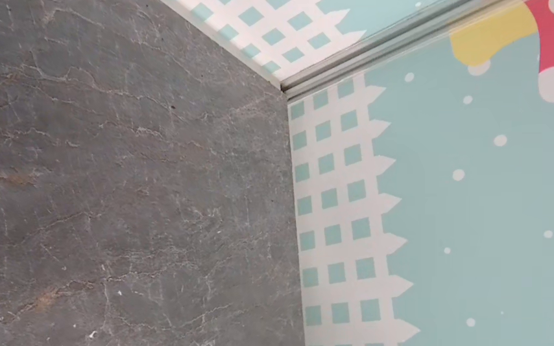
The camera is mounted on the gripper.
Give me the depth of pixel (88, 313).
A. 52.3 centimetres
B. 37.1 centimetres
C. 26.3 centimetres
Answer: B.
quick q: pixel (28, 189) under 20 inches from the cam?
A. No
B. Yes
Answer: B.
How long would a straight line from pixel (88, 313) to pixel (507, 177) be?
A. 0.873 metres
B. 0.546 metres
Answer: B.
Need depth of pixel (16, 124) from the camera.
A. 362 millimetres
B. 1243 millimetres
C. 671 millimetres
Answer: A.
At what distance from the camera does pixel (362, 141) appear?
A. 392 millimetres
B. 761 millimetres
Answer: B.
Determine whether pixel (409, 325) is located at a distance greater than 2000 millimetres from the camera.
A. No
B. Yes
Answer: A.
